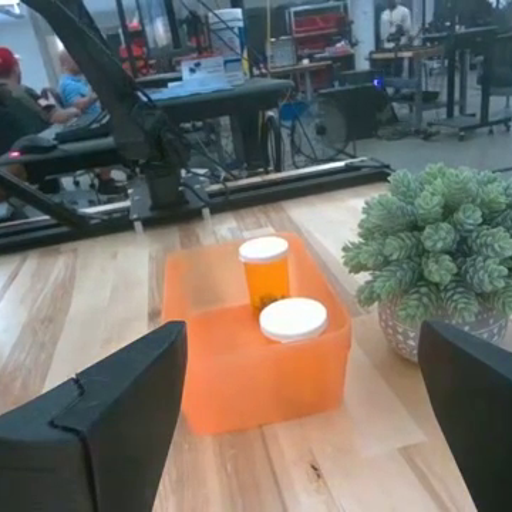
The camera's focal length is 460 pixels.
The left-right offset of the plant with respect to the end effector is 116 mm right.
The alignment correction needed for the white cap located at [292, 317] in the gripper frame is 12 mm right and 99 mm down.
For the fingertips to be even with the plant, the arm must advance 187 mm.
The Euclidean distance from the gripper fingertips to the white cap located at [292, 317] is 221 mm.
